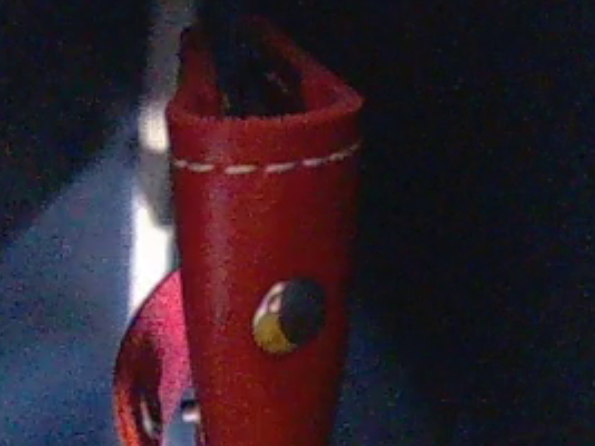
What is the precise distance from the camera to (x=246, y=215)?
68 mm

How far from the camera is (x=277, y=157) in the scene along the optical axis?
0.067 m

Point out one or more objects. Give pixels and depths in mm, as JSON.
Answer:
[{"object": "red case", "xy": [264, 253], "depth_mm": 69}]

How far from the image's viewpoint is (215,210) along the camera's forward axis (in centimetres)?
6.8

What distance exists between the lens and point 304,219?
69 millimetres
